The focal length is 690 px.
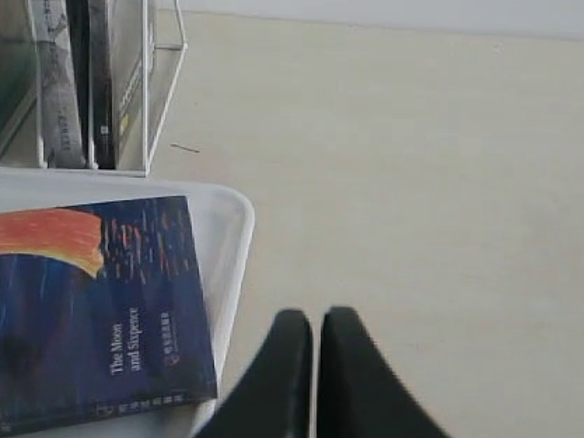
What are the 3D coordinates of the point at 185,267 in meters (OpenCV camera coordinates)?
(-0.055, 0.025, 0.365)

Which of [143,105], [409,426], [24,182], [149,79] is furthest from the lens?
[149,79]

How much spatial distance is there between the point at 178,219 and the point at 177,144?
0.343ft

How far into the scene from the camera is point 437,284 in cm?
38.6

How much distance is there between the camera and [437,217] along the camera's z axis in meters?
0.431

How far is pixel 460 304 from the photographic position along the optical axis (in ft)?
1.229

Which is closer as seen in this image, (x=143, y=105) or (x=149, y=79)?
(x=143, y=105)

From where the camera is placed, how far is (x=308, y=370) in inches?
3.81

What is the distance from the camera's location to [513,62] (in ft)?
1.982

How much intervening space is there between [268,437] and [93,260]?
0.305 meters

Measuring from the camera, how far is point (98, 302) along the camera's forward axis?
0.344 m

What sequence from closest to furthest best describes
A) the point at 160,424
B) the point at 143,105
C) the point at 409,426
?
1. the point at 409,426
2. the point at 160,424
3. the point at 143,105

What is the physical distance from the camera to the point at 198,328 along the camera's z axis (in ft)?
1.089

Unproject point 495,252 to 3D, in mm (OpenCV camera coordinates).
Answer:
(120, 20, 407)

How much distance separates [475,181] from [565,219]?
62 mm

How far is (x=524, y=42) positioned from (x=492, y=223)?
0.284 metres

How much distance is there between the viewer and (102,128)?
17.39 inches

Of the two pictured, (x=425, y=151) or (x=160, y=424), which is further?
(x=425, y=151)

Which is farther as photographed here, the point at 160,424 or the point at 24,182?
the point at 24,182

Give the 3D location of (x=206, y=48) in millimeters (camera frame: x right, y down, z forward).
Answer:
(-76, -152, 610)

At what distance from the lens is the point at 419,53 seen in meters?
0.611

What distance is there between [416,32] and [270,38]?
14.1 cm

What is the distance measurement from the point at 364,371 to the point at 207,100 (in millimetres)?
464
